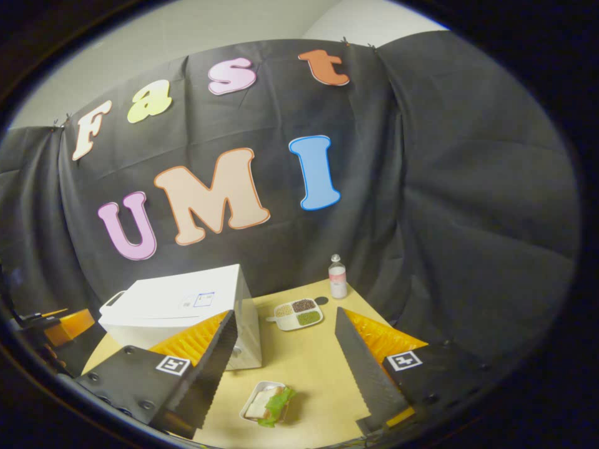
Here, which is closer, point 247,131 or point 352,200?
point 247,131

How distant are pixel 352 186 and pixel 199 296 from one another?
2.215ft

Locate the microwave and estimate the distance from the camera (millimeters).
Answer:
(183, 308), 372 millimeters

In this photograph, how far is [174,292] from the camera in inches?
17.63

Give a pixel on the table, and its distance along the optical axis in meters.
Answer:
(314, 368), 0.396 meters

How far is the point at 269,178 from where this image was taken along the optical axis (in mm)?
666

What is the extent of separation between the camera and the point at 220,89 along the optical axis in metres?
0.53

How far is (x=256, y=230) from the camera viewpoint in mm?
705

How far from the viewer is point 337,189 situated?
0.75 m

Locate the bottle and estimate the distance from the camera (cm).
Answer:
(337,277), 66.0 cm

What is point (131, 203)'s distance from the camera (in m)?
0.55

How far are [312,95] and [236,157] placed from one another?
41.0cm

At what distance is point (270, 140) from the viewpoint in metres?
0.63

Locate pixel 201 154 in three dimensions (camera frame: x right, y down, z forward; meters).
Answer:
(-0.322, -0.272, 0.578)

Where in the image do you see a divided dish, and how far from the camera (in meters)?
[296, 313], 0.632 meters

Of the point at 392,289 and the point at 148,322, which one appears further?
the point at 392,289

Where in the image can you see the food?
(267,403)

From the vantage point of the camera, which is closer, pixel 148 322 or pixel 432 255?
pixel 148 322

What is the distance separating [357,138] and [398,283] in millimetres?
810

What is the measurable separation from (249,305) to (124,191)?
67.1 cm

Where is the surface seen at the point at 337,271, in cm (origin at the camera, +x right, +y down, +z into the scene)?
(13.1, 18.1, 66.0)

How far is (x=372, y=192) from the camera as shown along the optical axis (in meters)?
0.79
